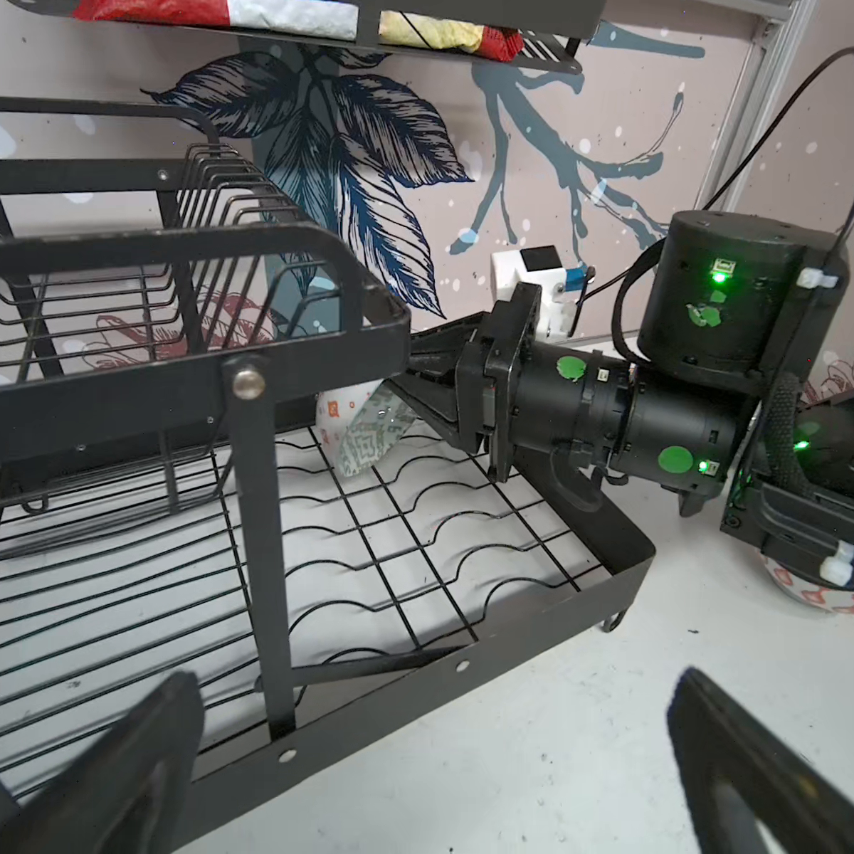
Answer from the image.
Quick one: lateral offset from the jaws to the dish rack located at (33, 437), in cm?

left by 8.9 centimetres

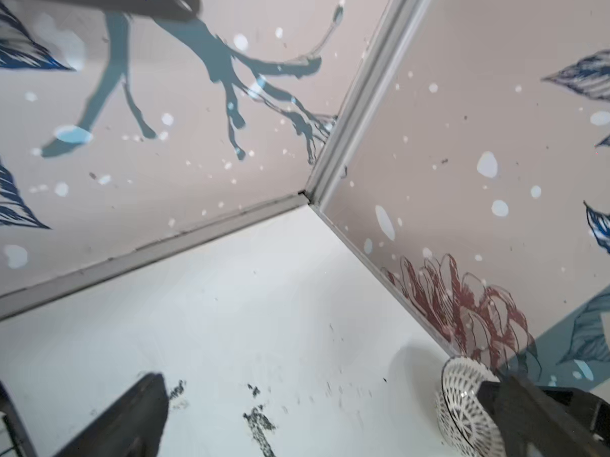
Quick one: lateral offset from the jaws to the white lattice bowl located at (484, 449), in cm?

right by 18.3 centimetres

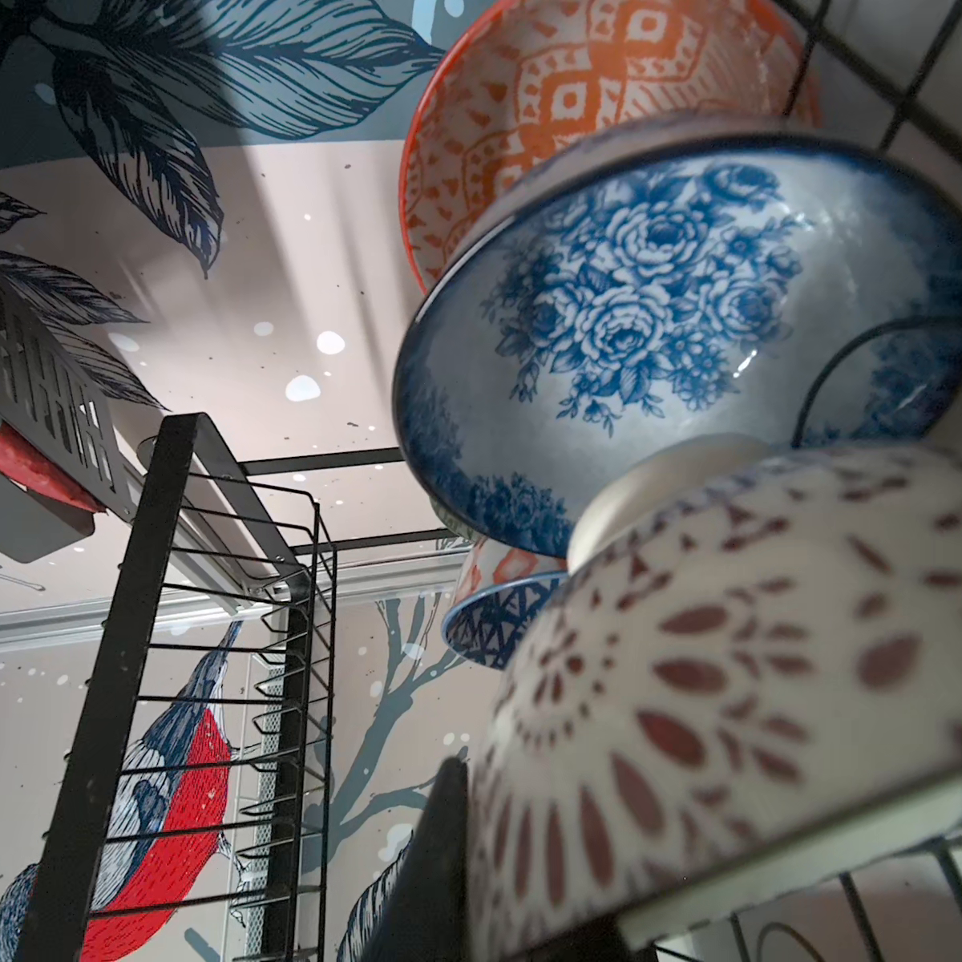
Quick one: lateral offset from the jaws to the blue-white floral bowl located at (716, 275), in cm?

right by 5.9 centimetres

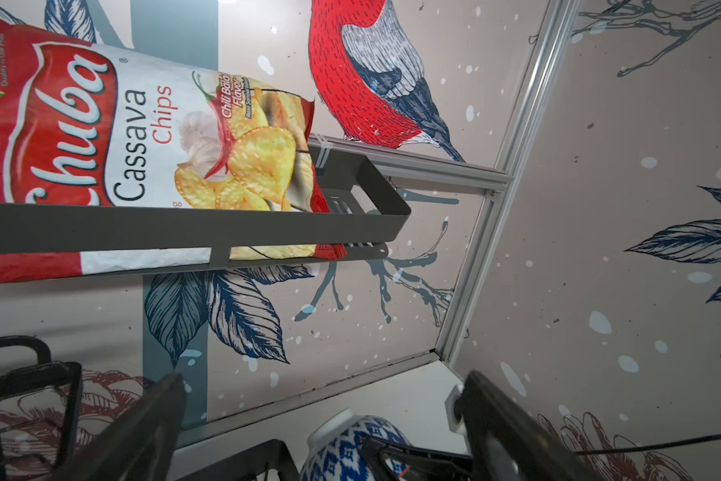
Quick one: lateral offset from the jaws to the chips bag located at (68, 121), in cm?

left by 17.5 centimetres

